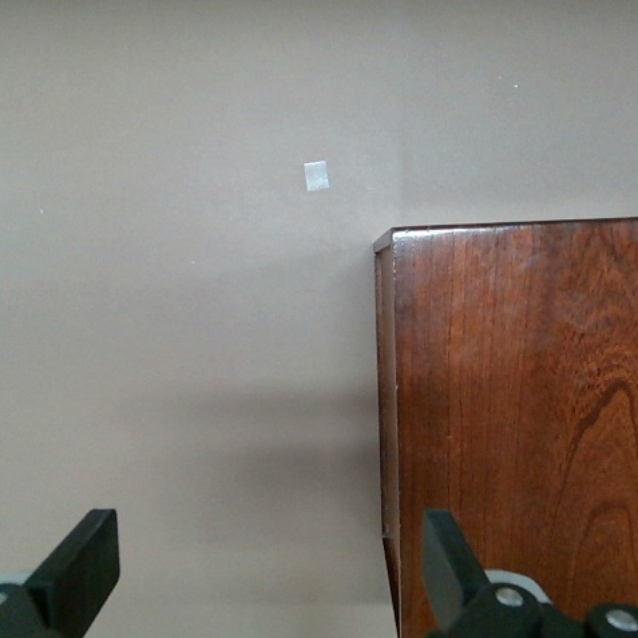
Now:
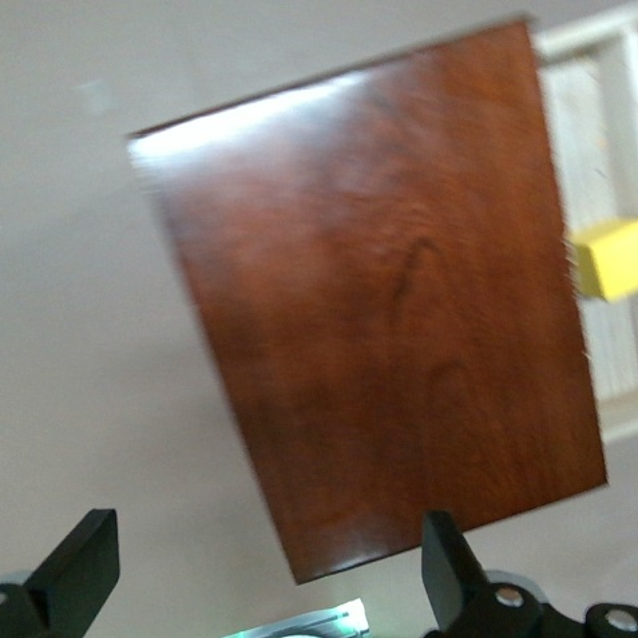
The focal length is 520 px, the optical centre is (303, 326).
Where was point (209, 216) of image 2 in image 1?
[435, 311]
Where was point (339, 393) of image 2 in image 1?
[502, 501]
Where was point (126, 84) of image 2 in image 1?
[344, 171]
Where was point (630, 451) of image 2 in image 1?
out of view
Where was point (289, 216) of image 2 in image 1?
[505, 330]
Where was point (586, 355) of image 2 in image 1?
out of view
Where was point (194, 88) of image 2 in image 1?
[401, 188]
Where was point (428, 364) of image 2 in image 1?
[594, 498]
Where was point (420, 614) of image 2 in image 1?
out of view
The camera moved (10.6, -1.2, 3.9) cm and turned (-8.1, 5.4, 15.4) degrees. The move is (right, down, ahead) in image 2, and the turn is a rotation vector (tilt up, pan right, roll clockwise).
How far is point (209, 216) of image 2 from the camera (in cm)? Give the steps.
Match in image 1: (435, 311)
Lens distortion: small
Corrected for the turn = (435, 311) rotated by (8.1, -5.4, -15.4) degrees = (368, 210)
Disparity in x = 368 - 209 = 159 px
Pixels from centre = 368 - 303 = 65 px
Depth = (focal length * move right - pixels from centre * move ahead) / disparity = (520 * 10.6 - 65 * 3.9) / 159 = (5512 - 253.5) / 159 = 5258.5 / 159 = 33.1 cm
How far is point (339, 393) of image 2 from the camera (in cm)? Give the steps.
Match in image 1: (502, 501)
Lens distortion: small
Corrected for the turn = (502, 501) rotated by (8.1, -5.4, -15.4) degrees = (470, 370)
Disparity in x = 470 - 339 = 131 px
Pixels from centre = 470 - 303 = 167 px
Depth = (focal length * move right - pixels from centre * move ahead) / disparity = (520 * 10.6 - 167 * 3.9) / 131 = (5512 - 651.3) / 131 = 4860.7 / 131 = 37.1 cm
